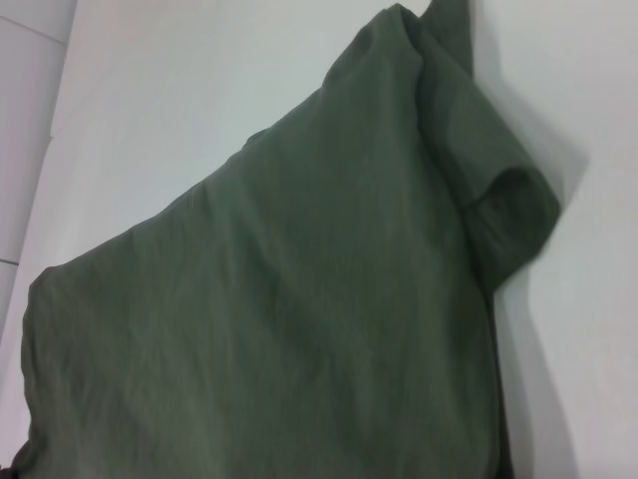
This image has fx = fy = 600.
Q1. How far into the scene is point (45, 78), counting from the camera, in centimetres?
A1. approximately 101.9 centimetres

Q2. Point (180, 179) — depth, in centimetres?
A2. approximately 50.9 centimetres

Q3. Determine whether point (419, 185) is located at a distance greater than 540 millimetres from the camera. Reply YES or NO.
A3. NO

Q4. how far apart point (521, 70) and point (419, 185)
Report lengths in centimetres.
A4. approximately 6.0 centimetres

